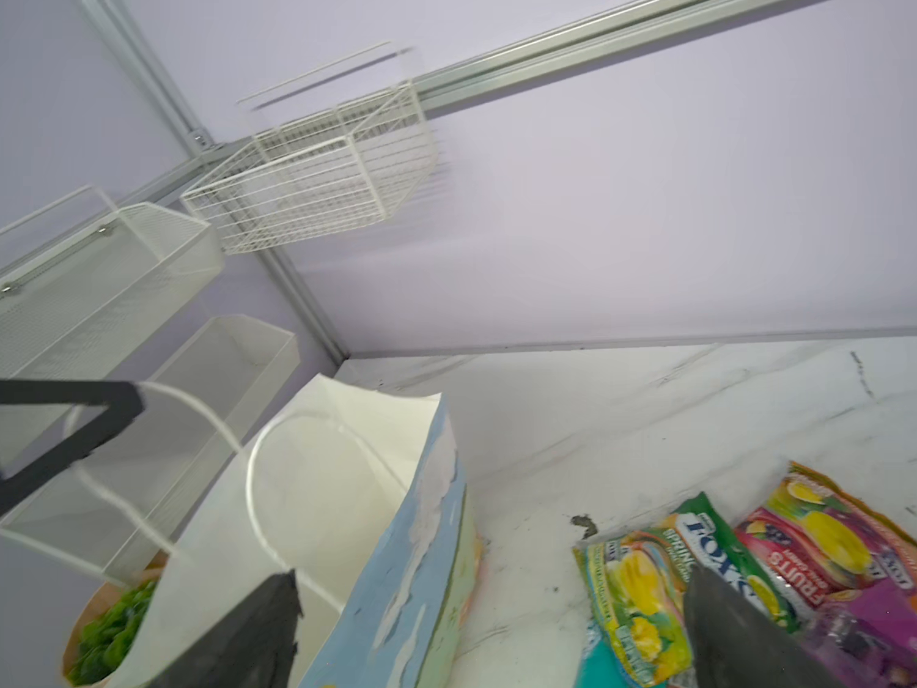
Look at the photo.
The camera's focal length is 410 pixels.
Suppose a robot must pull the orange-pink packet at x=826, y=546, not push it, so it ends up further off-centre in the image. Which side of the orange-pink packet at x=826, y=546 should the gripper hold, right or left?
right
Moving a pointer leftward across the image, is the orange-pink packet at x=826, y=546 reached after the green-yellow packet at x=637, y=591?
no
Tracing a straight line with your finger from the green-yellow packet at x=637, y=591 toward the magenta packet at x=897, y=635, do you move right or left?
right
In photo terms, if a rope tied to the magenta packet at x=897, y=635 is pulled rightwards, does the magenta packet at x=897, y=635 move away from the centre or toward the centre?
away from the centre
